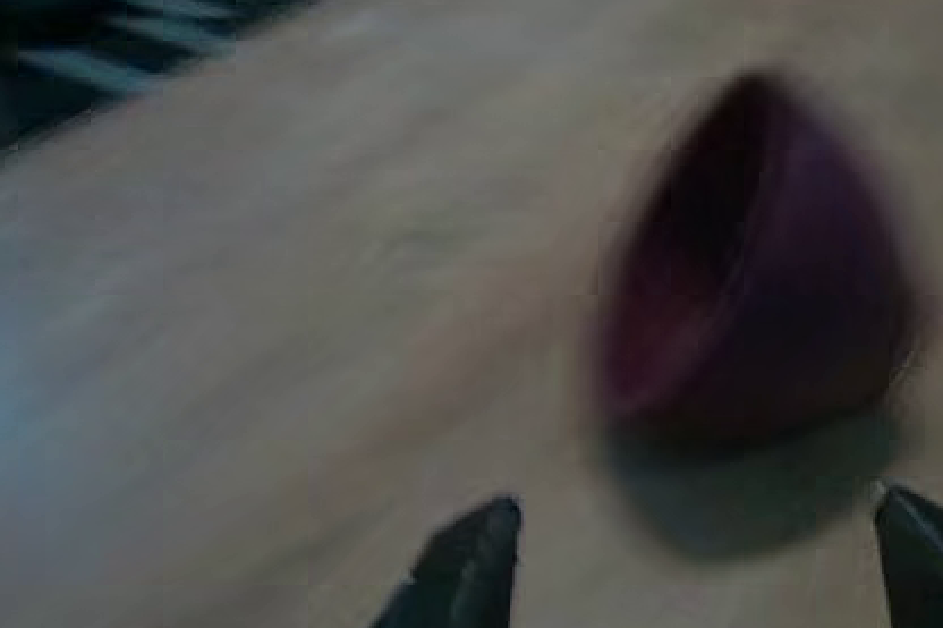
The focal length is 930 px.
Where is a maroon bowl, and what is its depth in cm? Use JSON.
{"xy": [762, 318], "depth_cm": 19.1}
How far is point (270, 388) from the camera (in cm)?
24.7
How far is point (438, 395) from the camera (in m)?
0.24
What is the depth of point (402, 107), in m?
0.36
